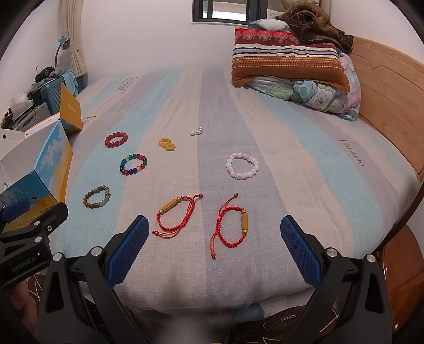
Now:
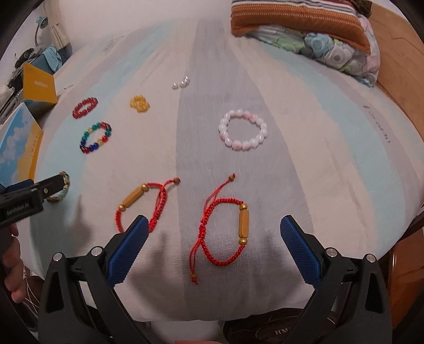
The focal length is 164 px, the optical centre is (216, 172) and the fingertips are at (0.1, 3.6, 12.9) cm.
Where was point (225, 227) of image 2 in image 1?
[232, 223]
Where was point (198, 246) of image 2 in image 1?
[215, 235]
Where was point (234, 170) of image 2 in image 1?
[237, 190]
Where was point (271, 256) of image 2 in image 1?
[264, 242]
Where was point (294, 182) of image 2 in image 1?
[277, 197]
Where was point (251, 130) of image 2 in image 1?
[248, 166]
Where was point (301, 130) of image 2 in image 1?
[284, 165]
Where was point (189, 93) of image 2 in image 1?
[203, 139]
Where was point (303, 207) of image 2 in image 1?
[284, 212]
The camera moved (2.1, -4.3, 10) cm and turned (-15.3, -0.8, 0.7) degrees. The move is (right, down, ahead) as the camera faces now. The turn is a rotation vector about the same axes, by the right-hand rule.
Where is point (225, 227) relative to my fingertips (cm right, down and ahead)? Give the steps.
Match in image 1: (232, 223)
Lens distortion: small
With the camera's turn undone = (232, 223) rotated by (15.3, 0.8, -0.7) degrees = (234, 177)
Shift in y = 177 - 227 = -50 px
Pixels from centre = 177 - 172 = 5 px
Depth = (focal length * move down - pixels from centre * move ahead) / shift = (164 * (-4.3) - 5 * 10) / (-50) = (-705.2 - 50) / (-50) = -755.2 / (-50) = 15.1 cm
Right of the camera ≈ 0.8 cm
Down from the camera ≈ 5.3 cm
Offset = (right, down, depth) - fingertips = (0.8, 5.3, 15.1) - (0.1, 3.6, 12.9) = (0.7, 1.7, 2.2) cm
If I closed now, would that point be between the fingertips? no
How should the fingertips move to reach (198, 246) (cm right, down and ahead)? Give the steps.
Match in image 1: (215, 235)
Lens distortion: small
With the camera's turn undone = (215, 235) rotated by (15.3, 0.8, -0.7) degrees = (218, 188)
Shift in y = 188 - 246 = -58 px
Pixels from centre = 188 - 172 = 16 px
Depth = (focal length * move down - pixels from centre * move ahead) / shift = (164 * (-4.3) - 16 * 10) / (-58) = (-705.2 - 160) / (-58) = -865.2 / (-58) = 14.9 cm
Right of the camera ≈ -1.8 cm
Down from the camera ≈ 7.2 cm
Offset = (right, down, depth) - fingertips = (-1.8, 7.2, 14.9) - (0.1, 3.6, 12.9) = (-1.9, 3.6, 2.0) cm
If I closed now, would that point be between the fingertips? no
